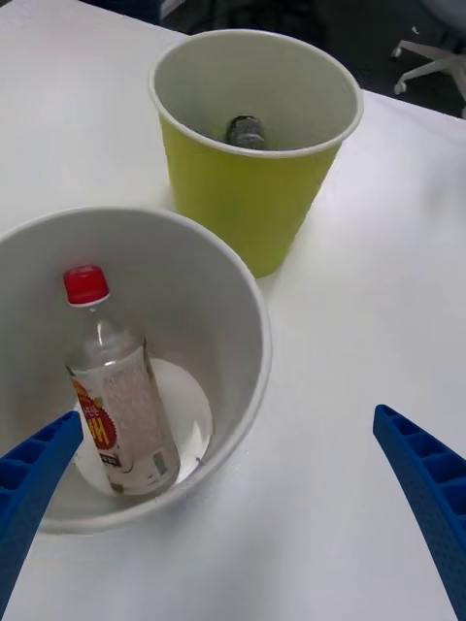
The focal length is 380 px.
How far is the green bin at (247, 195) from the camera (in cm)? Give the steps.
Actual size ≈ 18.7 cm
Opposite edges: (150, 87), (321, 182)
Size in the image = √((321 - 150)² + (182 - 87)²) = 196 px
Distance from the camera = focal length × actual size / size in the image = 380 × 18.7 / 196 = 36.3 cm
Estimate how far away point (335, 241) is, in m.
0.573
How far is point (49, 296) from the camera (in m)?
0.293
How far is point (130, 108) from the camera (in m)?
0.674
